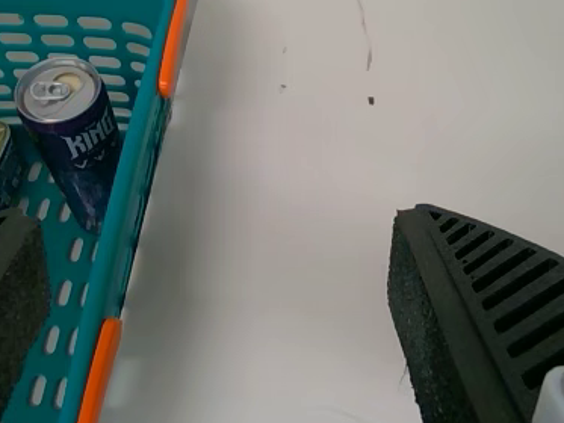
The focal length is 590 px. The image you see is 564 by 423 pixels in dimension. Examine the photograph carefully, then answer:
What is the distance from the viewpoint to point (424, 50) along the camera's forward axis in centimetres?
40.6

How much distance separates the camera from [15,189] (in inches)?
19.68

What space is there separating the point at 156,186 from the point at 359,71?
0.514 ft

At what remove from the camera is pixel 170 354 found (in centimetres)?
30.2

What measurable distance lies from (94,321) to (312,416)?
117 mm

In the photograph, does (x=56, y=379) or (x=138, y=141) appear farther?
(x=56, y=379)

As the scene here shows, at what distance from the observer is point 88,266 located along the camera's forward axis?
1.559 feet

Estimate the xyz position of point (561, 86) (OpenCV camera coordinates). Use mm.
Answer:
(186, -83, 393)

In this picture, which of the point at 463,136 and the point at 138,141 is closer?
the point at 138,141

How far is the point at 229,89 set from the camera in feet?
1.26

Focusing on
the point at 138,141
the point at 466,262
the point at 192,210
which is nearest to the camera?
the point at 466,262

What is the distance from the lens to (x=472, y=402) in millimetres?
77

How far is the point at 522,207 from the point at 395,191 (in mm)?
74

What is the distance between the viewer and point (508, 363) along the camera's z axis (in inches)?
3.17

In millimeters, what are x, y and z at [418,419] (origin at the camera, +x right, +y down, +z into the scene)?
(65, 99, 291)

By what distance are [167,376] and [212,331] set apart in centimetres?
3.1

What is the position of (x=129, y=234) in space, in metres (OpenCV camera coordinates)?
(-0.075, 0.011, 0.290)

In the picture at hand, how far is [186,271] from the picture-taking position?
324 mm

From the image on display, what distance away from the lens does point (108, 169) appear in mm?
407

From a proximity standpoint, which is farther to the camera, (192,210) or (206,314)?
(192,210)

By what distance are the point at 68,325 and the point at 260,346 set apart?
0.697ft

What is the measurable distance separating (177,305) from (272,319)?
0.167ft

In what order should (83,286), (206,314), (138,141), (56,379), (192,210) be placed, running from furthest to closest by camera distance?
(83,286) → (56,379) → (192,210) → (206,314) → (138,141)
